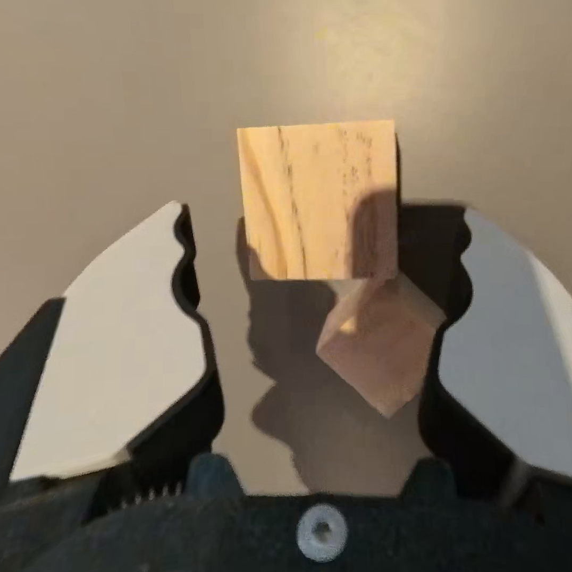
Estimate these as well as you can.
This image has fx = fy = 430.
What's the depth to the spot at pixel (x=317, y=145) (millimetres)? approximately 130 mm
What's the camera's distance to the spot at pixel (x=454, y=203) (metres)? approximately 0.173 m
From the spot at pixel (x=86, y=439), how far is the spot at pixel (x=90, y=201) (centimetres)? approximately 17.1 cm
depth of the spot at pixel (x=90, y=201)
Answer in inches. approximately 8.4 in
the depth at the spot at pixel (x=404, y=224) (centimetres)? approximately 18.0 cm
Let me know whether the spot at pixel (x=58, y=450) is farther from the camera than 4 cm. yes
